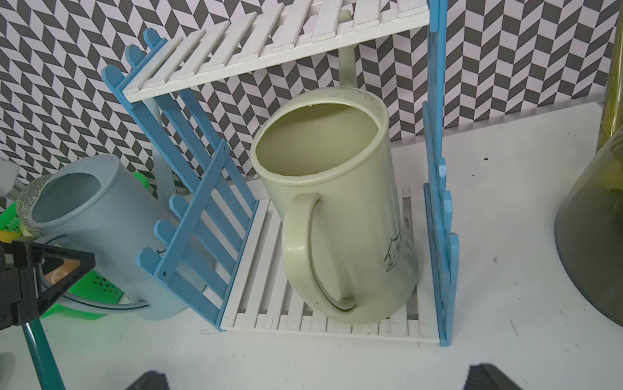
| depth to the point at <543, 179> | 0.43 m. |
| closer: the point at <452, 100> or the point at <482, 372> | The point at <482, 372>. |
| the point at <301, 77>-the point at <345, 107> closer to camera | The point at <345, 107>. |
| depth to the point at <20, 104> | 0.51 m. |
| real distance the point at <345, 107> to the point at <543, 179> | 0.34 m. |
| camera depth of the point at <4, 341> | 0.46 m. |
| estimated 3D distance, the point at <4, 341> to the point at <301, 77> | 0.65 m. |
